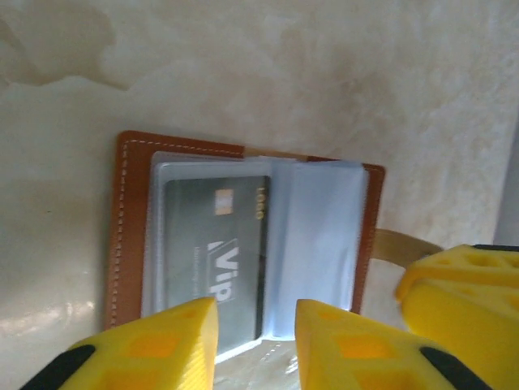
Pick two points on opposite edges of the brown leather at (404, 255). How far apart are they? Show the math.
True size ≈ 1.9 cm
Edges: (401, 265), (410, 237)
Size in the image = √((410 − 401)² + (265 − 237)²) = 29 px
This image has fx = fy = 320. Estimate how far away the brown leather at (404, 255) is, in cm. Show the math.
Depth = focal length × true size / size in the image = 320 × 1.9 / 29 = 21.0 cm
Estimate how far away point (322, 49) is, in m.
0.176
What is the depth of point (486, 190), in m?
0.429
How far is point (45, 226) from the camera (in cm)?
10.6
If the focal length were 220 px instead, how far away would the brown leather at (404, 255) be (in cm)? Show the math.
Depth = focal length × true size / size in the image = 220 × 1.9 / 29 = 14.4 cm
